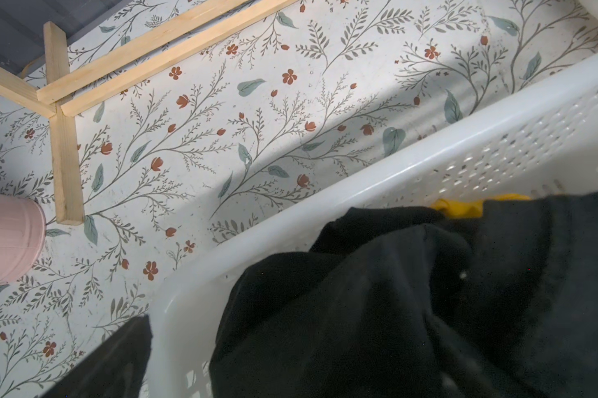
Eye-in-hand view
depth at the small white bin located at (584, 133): 18.5 cm.
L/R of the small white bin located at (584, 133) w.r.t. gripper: Right.
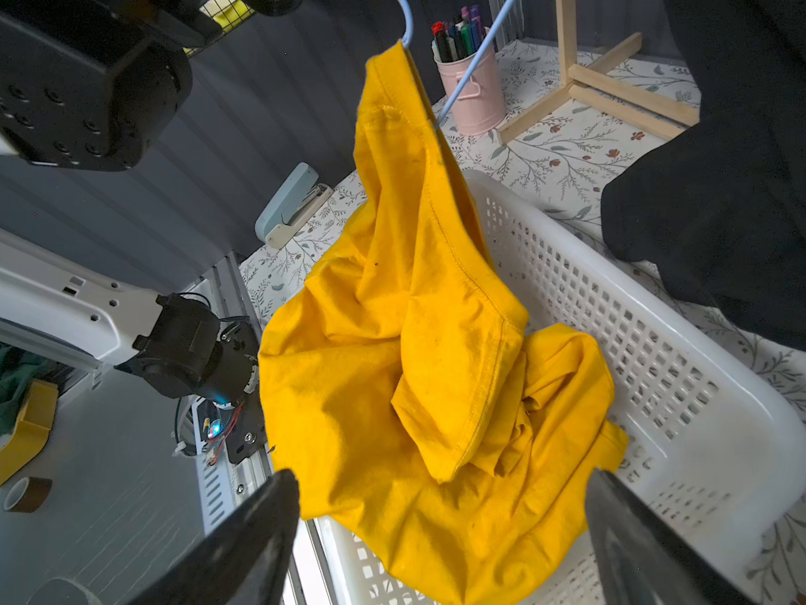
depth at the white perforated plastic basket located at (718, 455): 20.8 cm.
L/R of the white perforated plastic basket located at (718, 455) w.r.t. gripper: Right.
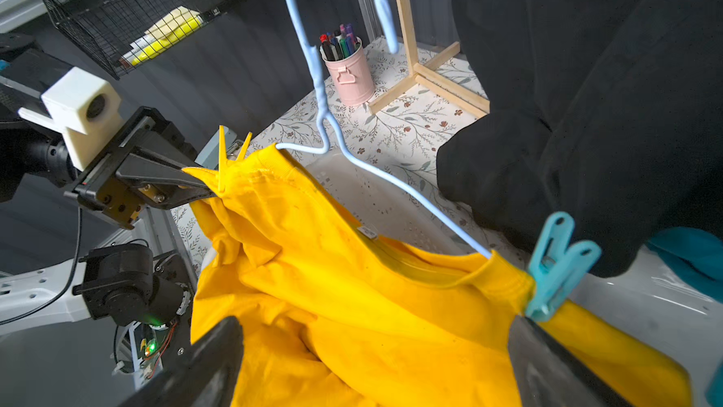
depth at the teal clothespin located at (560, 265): 12.5 cm.
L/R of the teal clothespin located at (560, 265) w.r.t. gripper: Right.
